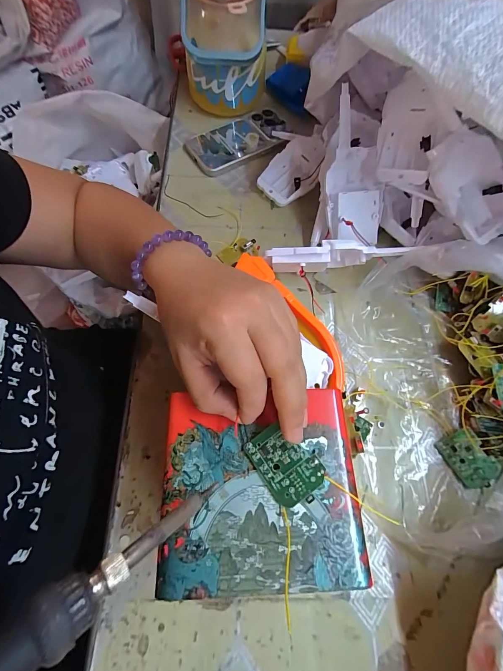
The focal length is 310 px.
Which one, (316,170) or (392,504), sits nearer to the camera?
(392,504)

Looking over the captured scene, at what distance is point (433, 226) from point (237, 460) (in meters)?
0.341

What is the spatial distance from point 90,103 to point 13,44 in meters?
0.232

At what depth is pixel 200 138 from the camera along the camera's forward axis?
0.462 meters

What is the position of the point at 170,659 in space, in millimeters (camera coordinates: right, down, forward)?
(-58, 225, 242)

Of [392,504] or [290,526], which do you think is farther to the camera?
[392,504]

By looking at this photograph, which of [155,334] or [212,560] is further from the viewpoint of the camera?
[155,334]

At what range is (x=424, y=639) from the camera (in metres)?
0.255

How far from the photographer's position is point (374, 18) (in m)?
0.204

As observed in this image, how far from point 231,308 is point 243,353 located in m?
0.025

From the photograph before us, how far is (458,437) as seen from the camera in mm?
292

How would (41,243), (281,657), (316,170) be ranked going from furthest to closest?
(316,170) → (41,243) → (281,657)

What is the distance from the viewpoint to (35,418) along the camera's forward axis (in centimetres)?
24.2

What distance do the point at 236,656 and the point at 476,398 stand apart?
28.3 cm

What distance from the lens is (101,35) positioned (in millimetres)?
626

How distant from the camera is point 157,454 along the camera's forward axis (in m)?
0.285

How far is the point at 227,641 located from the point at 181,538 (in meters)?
0.126

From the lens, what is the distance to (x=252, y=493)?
0.194 metres

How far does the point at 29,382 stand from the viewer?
0.776 feet

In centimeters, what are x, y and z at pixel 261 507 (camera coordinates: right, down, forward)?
(0.6, 9.8, 19.2)

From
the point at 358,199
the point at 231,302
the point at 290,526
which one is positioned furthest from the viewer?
the point at 358,199

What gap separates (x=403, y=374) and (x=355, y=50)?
28.8 centimetres

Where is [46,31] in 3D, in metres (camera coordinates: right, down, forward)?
(-0.408, -0.605, 0.547)
